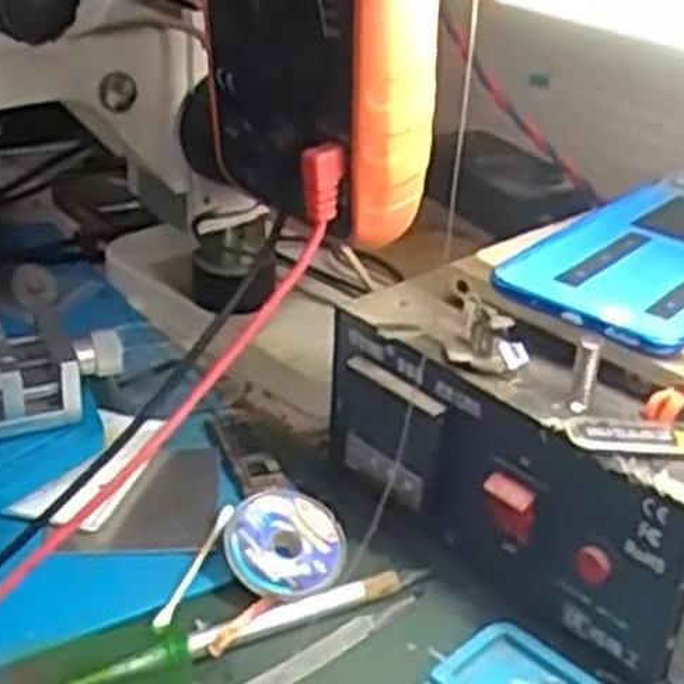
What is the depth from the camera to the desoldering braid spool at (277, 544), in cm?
42.2
